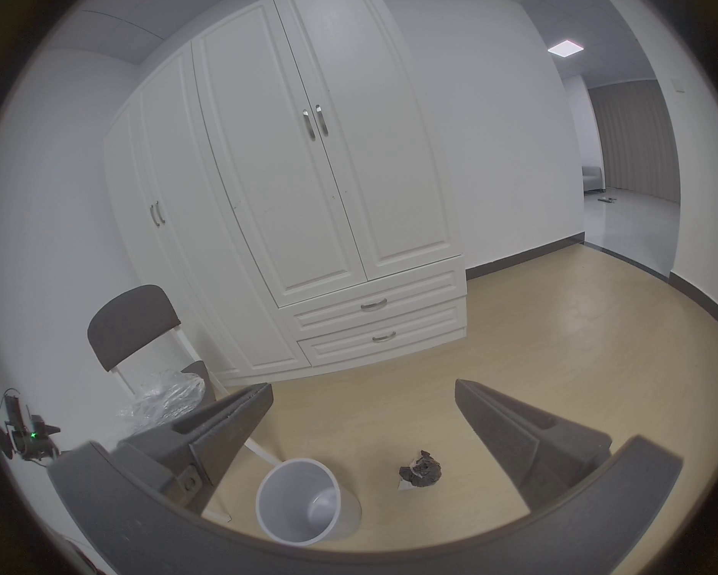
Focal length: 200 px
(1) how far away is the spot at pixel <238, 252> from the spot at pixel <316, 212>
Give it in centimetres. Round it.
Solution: 35 cm
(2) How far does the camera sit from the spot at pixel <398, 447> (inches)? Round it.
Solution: 22 in
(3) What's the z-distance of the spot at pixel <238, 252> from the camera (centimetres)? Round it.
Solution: 71 cm
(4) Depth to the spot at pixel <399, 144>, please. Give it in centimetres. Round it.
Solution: 57 cm
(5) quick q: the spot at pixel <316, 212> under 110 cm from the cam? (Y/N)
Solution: Y
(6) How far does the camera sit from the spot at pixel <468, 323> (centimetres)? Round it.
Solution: 100 cm
